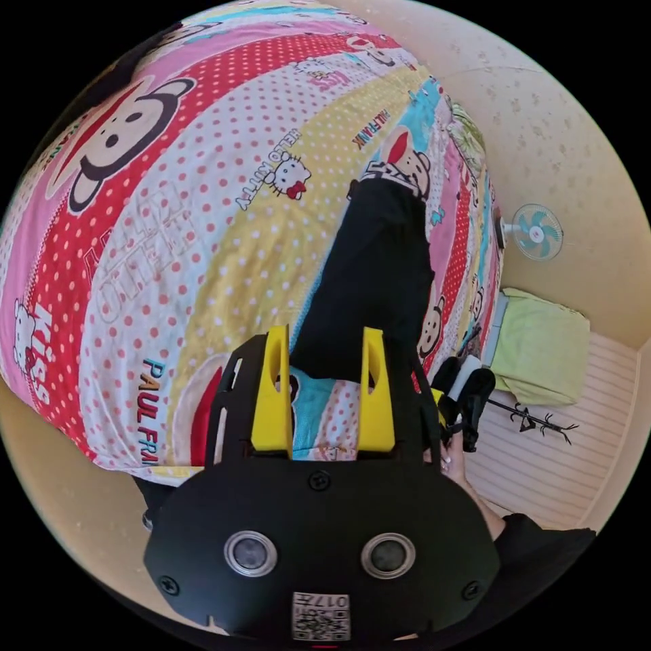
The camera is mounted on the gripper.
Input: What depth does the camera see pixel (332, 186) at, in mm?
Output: approximately 189 mm
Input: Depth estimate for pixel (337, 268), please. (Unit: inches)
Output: approximately 8.2 in
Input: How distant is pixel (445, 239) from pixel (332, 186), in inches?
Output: approximately 13.1 in
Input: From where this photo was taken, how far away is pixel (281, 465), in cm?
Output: approximately 4.9 cm
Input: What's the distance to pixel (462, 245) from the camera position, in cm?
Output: approximately 42.8 cm
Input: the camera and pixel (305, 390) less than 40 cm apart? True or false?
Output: true
